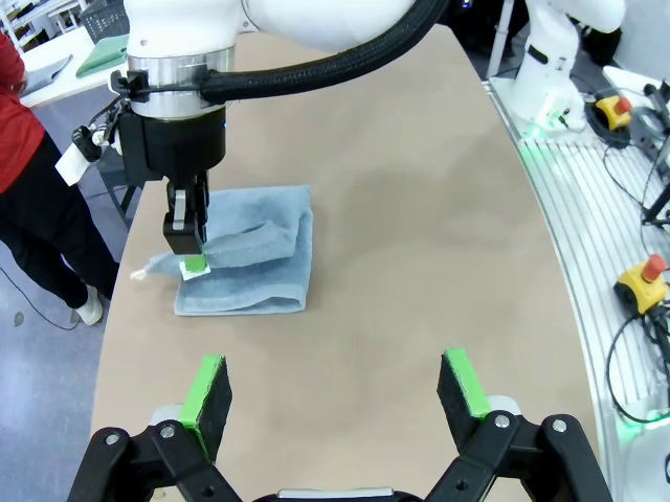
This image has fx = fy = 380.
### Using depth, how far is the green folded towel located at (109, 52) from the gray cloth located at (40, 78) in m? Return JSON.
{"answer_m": 0.384}

